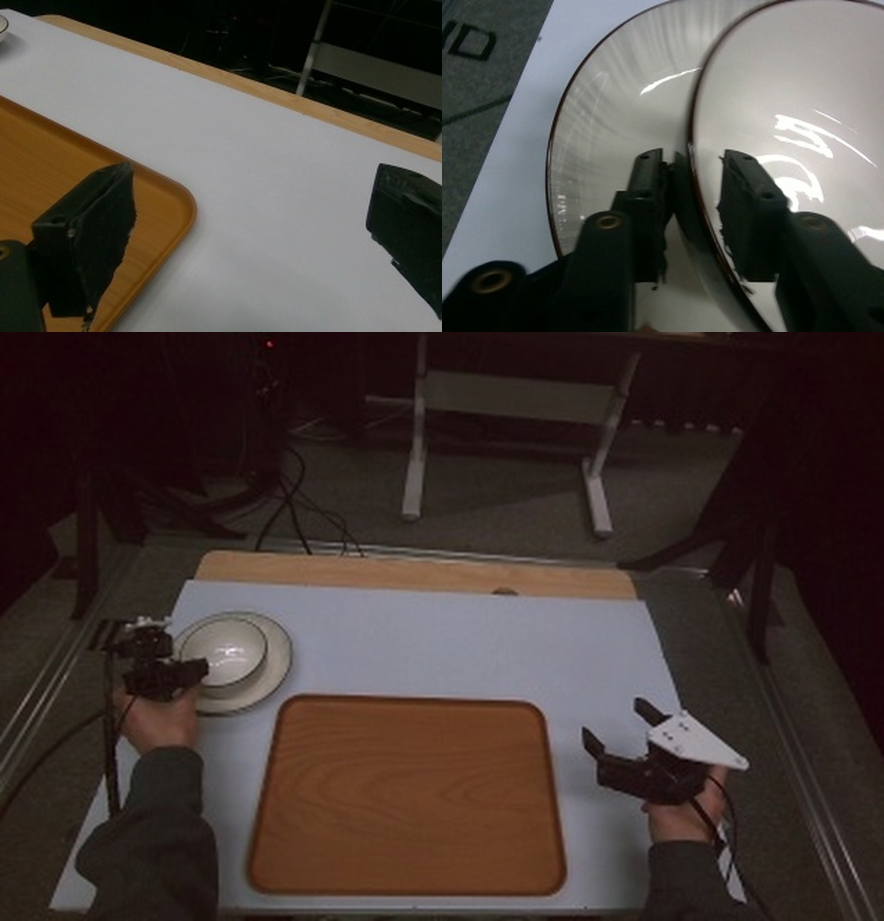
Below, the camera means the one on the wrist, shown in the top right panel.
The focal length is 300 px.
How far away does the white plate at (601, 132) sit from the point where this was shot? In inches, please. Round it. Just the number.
5
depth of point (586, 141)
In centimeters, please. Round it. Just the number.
12
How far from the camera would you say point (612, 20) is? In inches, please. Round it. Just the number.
7
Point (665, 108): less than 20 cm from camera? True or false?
True.
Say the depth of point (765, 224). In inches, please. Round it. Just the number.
3
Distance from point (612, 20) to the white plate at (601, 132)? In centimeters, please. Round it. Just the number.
8
